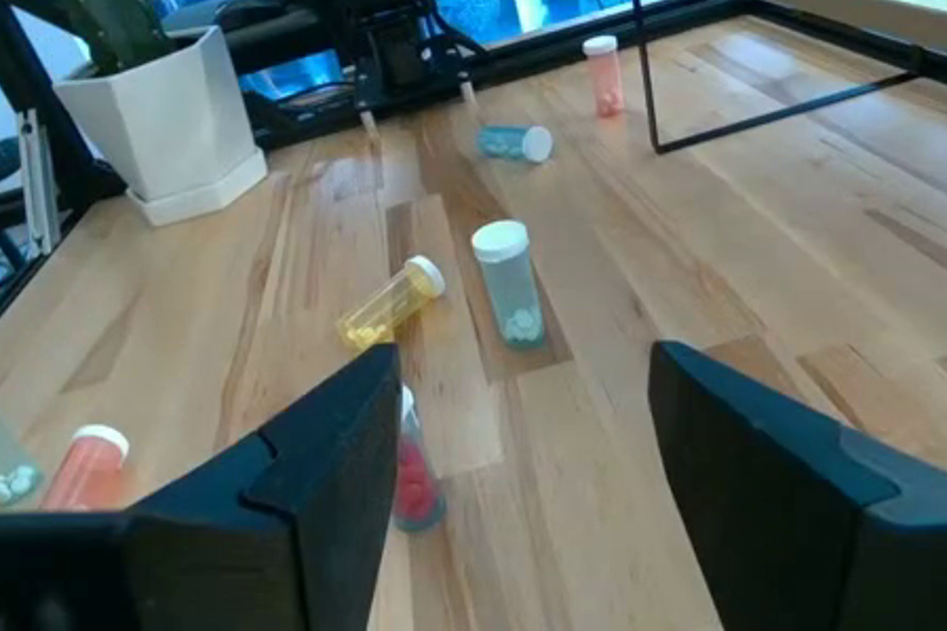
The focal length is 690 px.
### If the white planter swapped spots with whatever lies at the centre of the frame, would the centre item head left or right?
left

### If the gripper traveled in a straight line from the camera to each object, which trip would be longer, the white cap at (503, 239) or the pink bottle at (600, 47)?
the pink bottle

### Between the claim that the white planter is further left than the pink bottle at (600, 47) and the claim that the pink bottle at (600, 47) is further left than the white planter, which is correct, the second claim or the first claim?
the first claim

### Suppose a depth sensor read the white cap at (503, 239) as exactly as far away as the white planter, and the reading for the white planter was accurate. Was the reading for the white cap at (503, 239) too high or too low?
too high

